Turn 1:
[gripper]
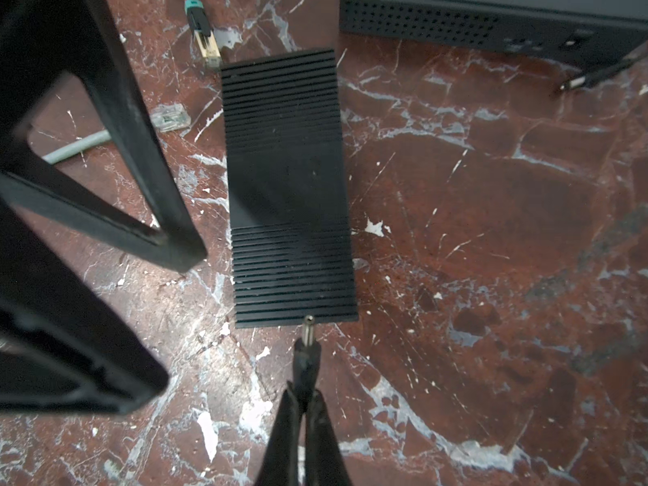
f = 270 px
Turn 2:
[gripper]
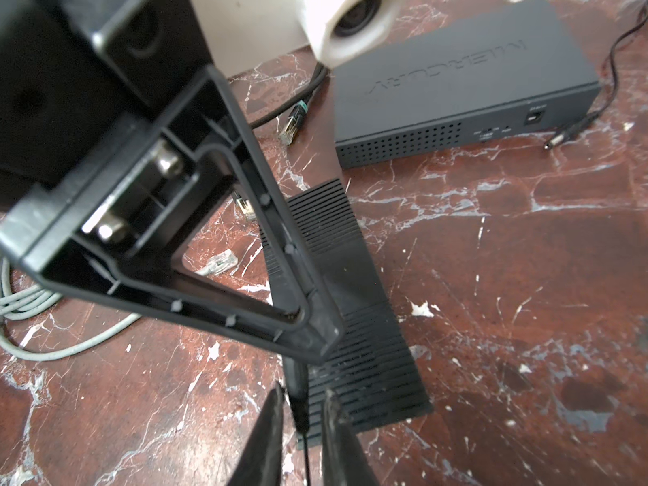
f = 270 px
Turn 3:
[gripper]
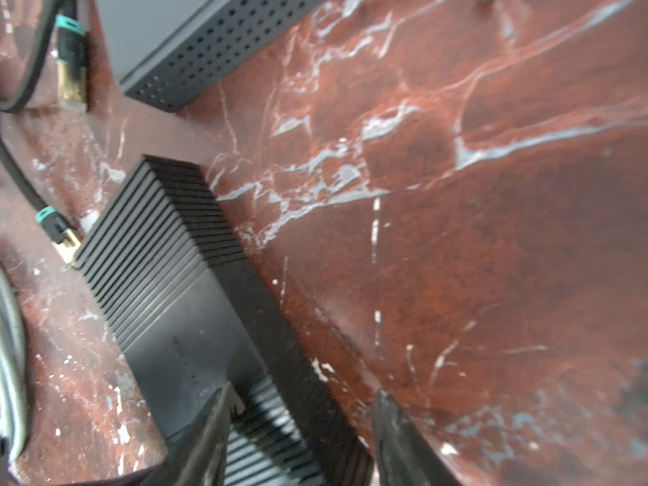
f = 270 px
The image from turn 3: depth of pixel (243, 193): 11.7 centimetres
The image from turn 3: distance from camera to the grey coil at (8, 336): 18.4 centimetres
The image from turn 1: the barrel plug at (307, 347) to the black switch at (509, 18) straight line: 18.9 centimetres
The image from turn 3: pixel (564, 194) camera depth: 8.2 centimetres
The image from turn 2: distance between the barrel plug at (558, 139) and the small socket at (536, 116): 2.0 centimetres
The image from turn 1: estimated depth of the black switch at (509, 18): 15.6 centimetres
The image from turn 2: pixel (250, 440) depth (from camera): 6.7 centimetres
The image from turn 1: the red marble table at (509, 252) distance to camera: 16.9 centimetres
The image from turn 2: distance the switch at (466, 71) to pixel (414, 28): 12.3 centimetres
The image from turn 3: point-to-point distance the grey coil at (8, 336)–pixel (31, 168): 12.1 centimetres
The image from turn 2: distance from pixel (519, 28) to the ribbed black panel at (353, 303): 22.4 centimetres
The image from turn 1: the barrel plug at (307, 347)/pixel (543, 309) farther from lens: pixel (543, 309)
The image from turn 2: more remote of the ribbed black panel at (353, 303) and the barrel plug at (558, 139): the barrel plug
